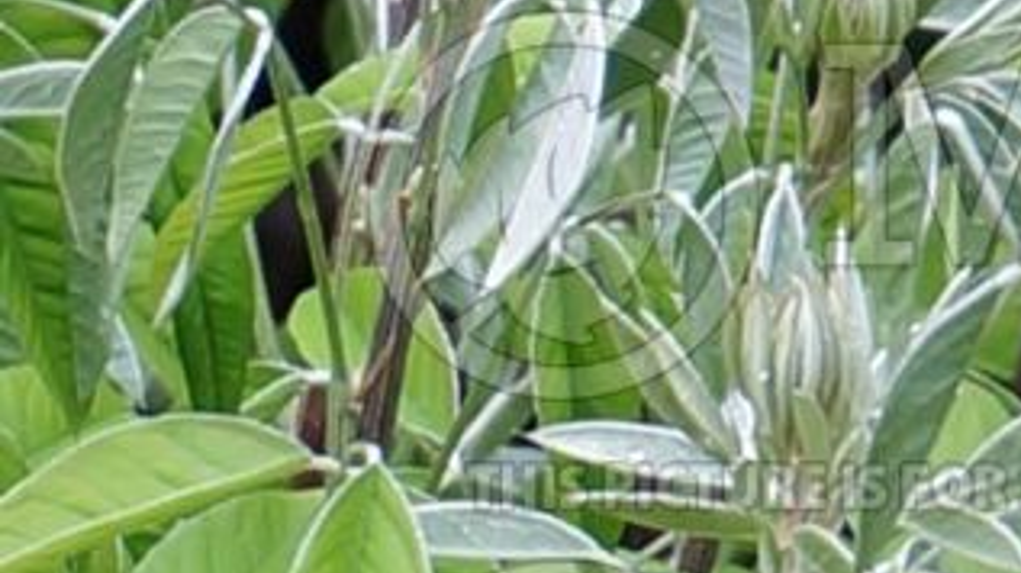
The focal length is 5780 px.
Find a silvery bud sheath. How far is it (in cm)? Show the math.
Pixel: (803, 349)
Endpoints: (787, 178), (819, 481)
Apparent size = √((819 - 787)² + (481 - 178)²) = 305 px
Actual size ≈ 2.7 cm
Distance from the camera = focal length · actual size / apparent size = 5780 · 2.7 / 305 = 51.2 cm
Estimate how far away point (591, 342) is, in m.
0.60
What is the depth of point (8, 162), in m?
0.60
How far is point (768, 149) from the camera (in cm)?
56.9
